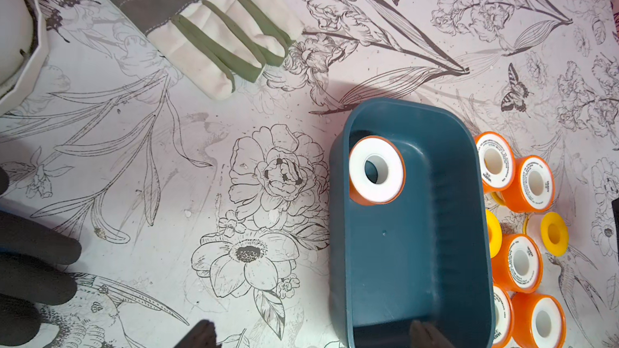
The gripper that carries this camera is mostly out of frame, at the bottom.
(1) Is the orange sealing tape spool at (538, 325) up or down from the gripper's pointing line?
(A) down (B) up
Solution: A
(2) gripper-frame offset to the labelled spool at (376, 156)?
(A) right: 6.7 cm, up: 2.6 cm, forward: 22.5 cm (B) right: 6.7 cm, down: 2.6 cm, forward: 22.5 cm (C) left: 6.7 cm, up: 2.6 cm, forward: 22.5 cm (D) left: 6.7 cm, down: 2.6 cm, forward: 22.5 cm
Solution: B
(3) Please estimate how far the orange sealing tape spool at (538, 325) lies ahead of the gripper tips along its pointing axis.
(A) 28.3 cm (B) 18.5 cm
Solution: B
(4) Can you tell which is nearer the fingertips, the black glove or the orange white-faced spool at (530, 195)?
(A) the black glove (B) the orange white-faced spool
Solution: A
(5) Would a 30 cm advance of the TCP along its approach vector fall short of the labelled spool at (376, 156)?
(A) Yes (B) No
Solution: B
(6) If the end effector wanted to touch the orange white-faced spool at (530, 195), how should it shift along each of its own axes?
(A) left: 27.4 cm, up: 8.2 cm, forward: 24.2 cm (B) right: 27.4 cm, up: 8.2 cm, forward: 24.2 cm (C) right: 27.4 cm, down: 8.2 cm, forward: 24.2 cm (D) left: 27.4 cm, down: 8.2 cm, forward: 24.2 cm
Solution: C
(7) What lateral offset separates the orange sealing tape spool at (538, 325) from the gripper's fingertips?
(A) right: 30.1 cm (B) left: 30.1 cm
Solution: A
